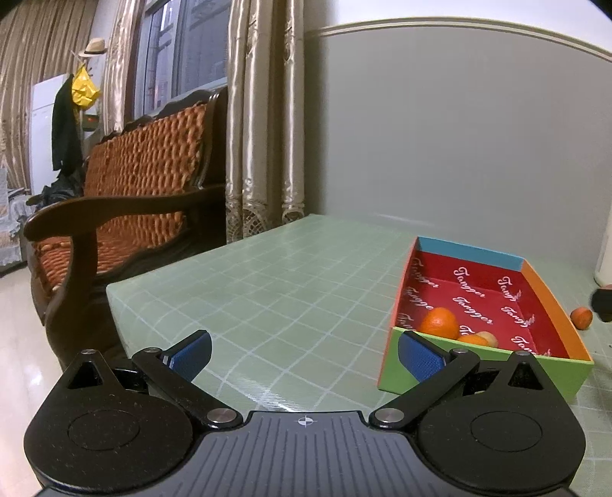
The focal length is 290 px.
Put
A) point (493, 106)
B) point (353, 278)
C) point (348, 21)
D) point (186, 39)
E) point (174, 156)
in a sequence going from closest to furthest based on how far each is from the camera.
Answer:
1. point (353, 278)
2. point (493, 106)
3. point (348, 21)
4. point (174, 156)
5. point (186, 39)

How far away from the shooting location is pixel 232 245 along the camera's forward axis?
483mm

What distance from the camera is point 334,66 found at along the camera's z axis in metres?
0.642

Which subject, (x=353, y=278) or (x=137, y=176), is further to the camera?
(x=137, y=176)

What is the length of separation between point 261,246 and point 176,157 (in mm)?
591

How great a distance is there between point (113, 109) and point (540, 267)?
2.248 meters

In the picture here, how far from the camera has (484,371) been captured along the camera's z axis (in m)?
0.078

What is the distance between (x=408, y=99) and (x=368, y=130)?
0.433 ft

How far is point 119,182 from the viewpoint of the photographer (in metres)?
1.127

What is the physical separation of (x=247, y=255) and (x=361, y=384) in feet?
0.963

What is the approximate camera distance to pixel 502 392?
60mm

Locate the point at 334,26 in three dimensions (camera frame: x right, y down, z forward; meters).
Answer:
(0.081, -0.666, 0.590)

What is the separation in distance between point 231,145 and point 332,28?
45.1cm

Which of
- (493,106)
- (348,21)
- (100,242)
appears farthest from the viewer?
(100,242)

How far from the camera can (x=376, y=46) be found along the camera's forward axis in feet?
1.836

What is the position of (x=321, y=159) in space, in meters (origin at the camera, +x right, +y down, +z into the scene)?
(0.044, -0.291, 0.754)

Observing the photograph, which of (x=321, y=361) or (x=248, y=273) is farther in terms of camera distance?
(x=248, y=273)

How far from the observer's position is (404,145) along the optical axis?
0.615 meters

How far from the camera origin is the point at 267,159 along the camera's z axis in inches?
27.97

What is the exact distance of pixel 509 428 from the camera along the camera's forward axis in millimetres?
46

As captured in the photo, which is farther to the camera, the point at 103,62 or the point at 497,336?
the point at 103,62

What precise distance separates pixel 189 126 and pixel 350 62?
54.3 centimetres

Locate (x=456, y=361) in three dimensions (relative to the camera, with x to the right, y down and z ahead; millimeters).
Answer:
(52, 33, 84)
